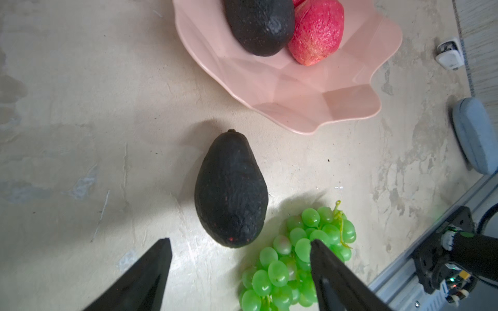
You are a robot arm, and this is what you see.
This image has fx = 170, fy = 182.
The glossy pale pink scalloped bowl at pixel 305,97 sits, compared with the blackish avocado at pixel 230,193, to the right in the photo.
Compared with the blackish avocado, the glossy pale pink scalloped bowl at pixel 305,97 is, in distance from the camera, farther.
Looking at the image, the blackish avocado is positioned relative to the glossy pale pink scalloped bowl at pixel 305,97 in this vertical direction: down.
